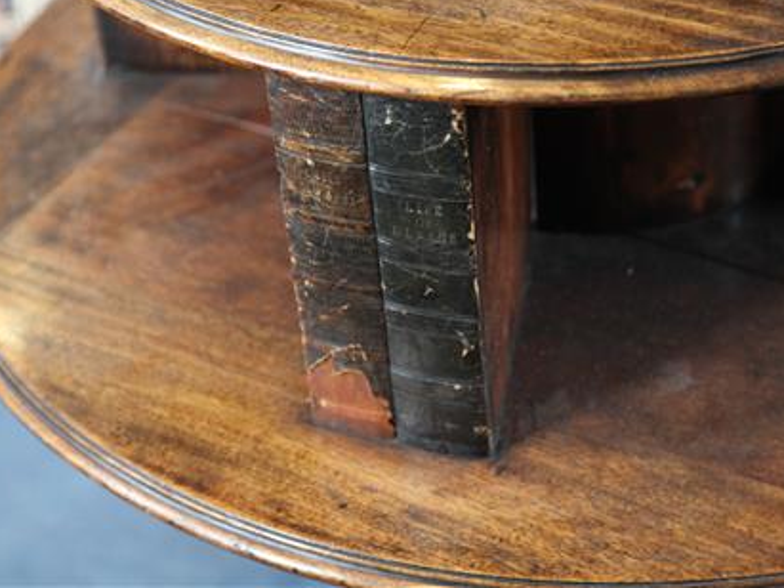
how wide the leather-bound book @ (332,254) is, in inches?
1.9

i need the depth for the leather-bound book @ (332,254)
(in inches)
66.4

